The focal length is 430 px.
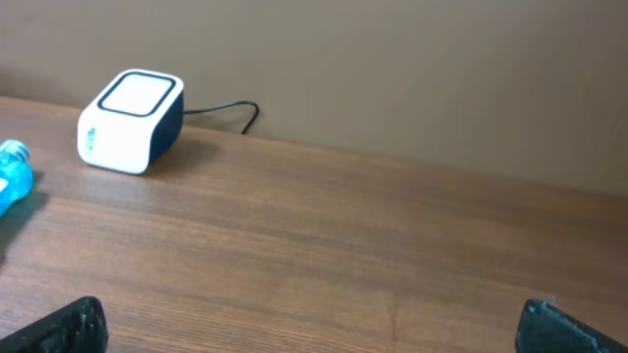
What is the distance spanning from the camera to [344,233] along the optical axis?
0.45m

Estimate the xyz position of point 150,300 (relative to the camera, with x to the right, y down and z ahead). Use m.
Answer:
(-0.125, 0.095, 0.329)

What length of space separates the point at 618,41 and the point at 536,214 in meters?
0.24

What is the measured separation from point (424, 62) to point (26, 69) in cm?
57.6

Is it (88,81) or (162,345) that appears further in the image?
(88,81)

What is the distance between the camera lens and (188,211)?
1.446 feet

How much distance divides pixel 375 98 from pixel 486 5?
18.1 centimetres

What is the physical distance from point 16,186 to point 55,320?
0.39 metres

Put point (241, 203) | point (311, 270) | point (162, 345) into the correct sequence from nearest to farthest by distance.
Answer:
point (162, 345)
point (311, 270)
point (241, 203)

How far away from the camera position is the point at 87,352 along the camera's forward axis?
0.291ft

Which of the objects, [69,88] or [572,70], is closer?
[572,70]

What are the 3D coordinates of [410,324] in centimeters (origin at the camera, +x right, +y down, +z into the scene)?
(7.8, 11.9, 34.8)

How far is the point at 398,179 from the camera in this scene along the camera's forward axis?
1.888 ft

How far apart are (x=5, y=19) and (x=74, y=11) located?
10.6cm

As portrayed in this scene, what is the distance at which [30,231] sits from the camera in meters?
0.38

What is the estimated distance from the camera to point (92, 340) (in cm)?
9.1

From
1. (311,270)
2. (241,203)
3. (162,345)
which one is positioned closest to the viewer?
(162,345)

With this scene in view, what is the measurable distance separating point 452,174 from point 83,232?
0.47m

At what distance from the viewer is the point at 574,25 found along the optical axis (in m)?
0.53

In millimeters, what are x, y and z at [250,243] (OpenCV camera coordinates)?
(-60, 63, 409)

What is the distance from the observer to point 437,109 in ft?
1.97

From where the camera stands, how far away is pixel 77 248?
1.209 feet
